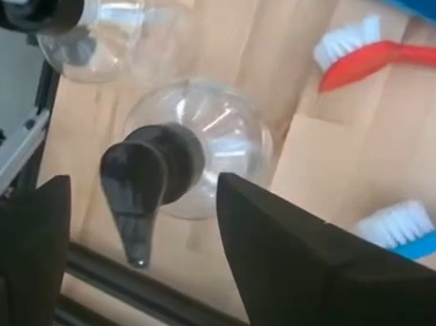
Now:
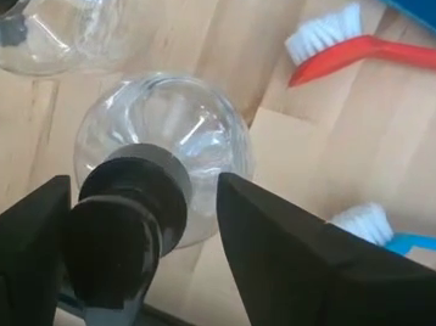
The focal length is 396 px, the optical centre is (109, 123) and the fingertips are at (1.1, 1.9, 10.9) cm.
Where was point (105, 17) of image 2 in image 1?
[146, 39]
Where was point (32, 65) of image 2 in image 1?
[92, 75]
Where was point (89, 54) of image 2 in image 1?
[136, 67]
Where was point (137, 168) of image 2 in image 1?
[162, 129]
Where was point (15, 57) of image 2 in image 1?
[79, 69]
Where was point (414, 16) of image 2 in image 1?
[433, 21]
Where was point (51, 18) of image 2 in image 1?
[103, 39]
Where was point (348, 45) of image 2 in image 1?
[368, 50]
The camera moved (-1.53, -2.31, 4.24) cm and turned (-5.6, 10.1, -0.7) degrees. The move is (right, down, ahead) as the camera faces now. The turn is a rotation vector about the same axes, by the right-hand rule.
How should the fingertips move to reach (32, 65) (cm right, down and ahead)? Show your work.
Match in image 1: (92, 75)
Lens distortion: small
Without the rotation = (92, 75) rotated by (5.6, -10.1, 0.7) degrees = (21, 33)
Shift in y = 33 − 65 = -32 px
Pixels from centre = 33 − 123 = -90 px
Depth = (focal length × move down − pixels from centre × move ahead) ÷ shift = (396 × (-2.31) − (-90) × 4.24) ÷ (-32) = (-914.76 − (-381.6)) ÷ (-32) = -533.16 ÷ (-32) = 16.7 cm
Right of the camera = (x − centre x) × depth ÷ focal length = (32 − 109) × 16.7 ÷ 396 = -3.2 cm
Down from the camera = (y − centre y) × depth ÷ focal length = (65 − 123) × 16.7 ÷ 396 = -2.4 cm
From the fingertips = (right, down, depth) − fingertips = (-3.2, -2.4, 16.7) − (1.1, 1.9, 10.9) = (-4.3, -4.3, 5.8) cm
Between the fingers? no
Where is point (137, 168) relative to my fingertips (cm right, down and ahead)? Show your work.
Match in image 1: (162, 129)
Lens distortion: small
Without the rotation = (162, 129) rotated by (5.6, -10.1, 0.7) degrees = (92, 90)
Shift in y = 90 − 168 = -78 px
Pixels from centre = 90 − 123 = -33 px
Depth = (focal length × move down − pixels from centre × move ahead) ÷ shift = (396 × (-2.31) − (-33) × 4.24) ÷ (-78) = (-914.76 − (-139.92)) ÷ (-78) = -774.84 ÷ (-78) = 9.9 cm
Right of the camera = (x − centre x) × depth ÷ focal length = (137 − 109) × 9.9 ÷ 396 = 0.7 cm
Down from the camera = (y − centre y) × depth ÷ focal length = (168 − 123) × 9.9 ÷ 396 = 1.1 cm
From the fingertips = (right, down, depth) − fingertips = (0.7, 1.1, 9.9) − (1.1, 1.9, 10.9) = (-0.4, -0.8, -1.0) cm
Between the fingers? maybe
